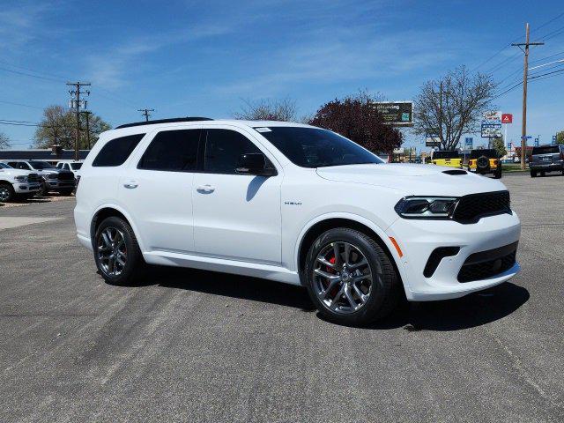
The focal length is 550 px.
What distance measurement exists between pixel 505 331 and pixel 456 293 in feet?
1.73

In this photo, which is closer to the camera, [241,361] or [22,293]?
[241,361]

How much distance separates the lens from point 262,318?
4.93 metres

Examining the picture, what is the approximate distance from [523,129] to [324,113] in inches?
697

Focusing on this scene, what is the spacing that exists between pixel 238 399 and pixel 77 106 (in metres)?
64.6

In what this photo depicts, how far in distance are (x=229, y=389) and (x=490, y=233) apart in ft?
7.77

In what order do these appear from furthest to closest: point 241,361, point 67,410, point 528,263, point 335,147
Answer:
point 528,263 → point 335,147 → point 241,361 → point 67,410

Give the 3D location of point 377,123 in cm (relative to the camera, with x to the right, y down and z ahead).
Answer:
(803, -737, 4641)

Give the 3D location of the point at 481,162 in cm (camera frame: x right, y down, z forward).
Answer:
(1114, -273, 3084)

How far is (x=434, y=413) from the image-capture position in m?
3.06

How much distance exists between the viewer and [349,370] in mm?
3678

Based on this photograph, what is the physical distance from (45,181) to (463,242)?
27286mm

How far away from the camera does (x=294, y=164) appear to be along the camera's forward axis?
16.5 ft

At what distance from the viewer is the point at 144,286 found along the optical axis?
20.9 ft

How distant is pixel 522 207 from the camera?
14023 mm

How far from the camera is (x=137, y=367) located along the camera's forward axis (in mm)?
3828

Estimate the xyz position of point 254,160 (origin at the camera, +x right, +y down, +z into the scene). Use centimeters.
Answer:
(-25, -45, 490)

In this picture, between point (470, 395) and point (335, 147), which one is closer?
point (470, 395)

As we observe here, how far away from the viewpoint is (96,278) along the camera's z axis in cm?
684

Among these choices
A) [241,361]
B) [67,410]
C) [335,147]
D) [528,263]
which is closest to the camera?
[67,410]

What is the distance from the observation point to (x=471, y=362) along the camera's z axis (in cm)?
374

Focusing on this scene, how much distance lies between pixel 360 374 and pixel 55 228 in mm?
10854

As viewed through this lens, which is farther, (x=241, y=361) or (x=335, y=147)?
(x=335, y=147)
